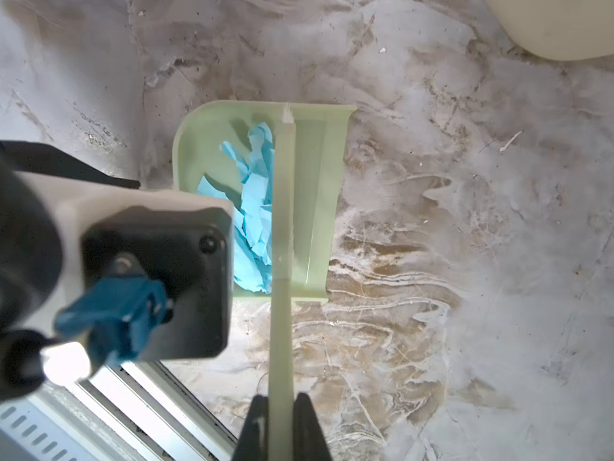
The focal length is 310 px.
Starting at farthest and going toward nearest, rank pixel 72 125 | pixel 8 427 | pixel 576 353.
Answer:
pixel 576 353
pixel 8 427
pixel 72 125

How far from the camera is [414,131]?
0.747 feet

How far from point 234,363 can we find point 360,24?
25.1 centimetres

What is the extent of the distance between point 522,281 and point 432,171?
0.12 m

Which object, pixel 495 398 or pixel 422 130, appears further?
pixel 495 398

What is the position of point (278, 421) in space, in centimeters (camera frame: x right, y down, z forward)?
(-0.7, 4.5, 7.9)

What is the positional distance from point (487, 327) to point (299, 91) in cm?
23.3

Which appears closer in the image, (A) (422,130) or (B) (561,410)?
(A) (422,130)

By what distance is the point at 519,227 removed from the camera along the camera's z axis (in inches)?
10.06

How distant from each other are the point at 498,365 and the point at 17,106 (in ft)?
1.35

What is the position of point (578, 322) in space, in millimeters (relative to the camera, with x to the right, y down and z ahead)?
(226, 72, 284)

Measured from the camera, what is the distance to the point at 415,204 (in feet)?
0.79

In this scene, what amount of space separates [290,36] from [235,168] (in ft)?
0.28

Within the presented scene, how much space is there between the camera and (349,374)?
0.887 ft

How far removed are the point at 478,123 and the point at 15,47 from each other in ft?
1.02

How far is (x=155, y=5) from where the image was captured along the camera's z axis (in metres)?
0.19

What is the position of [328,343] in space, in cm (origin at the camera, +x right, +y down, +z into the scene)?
(1.7, 8.7, 26.1)

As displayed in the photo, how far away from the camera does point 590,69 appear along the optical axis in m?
0.23

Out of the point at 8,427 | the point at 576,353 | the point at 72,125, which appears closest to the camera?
the point at 72,125

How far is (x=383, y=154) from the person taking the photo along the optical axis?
228 mm

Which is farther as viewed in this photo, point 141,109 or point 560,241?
point 560,241

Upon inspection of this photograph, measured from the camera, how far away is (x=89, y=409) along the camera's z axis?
0.816 ft

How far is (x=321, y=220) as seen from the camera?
0.770 ft
